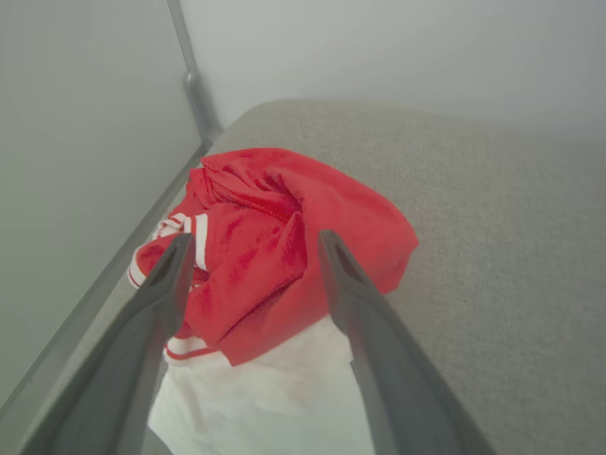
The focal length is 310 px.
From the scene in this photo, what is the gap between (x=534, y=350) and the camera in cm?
20.3

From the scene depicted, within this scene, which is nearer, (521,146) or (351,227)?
(351,227)

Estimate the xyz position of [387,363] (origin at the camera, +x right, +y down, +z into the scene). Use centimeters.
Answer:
(1.7, 2.8, 6.5)

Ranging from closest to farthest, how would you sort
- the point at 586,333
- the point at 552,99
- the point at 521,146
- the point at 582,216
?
the point at 586,333
the point at 582,216
the point at 521,146
the point at 552,99

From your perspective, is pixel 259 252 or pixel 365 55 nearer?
pixel 259 252

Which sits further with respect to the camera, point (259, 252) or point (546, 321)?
point (546, 321)

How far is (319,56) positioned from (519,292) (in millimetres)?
491

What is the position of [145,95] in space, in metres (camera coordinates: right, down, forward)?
(-0.280, -0.235, 0.511)

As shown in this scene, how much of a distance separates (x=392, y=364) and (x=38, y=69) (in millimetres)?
493

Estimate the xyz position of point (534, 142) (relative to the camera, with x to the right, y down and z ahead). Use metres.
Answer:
(0.235, -0.087, 0.328)

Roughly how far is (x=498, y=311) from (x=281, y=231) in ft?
0.515

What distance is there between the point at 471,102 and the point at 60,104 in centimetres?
61.7

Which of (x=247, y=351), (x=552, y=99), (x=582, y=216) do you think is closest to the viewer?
(x=247, y=351)

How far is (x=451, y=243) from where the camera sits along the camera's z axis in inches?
9.81

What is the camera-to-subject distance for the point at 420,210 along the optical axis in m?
0.269

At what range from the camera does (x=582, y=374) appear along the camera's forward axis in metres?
0.194

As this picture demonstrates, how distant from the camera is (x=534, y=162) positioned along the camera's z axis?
30.8cm

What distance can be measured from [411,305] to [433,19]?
429 mm

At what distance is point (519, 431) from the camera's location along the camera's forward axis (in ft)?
0.589

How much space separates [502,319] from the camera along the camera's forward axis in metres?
0.214

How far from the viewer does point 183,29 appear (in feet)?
1.787

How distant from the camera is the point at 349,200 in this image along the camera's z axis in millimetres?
190

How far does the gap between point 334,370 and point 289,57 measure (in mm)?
558
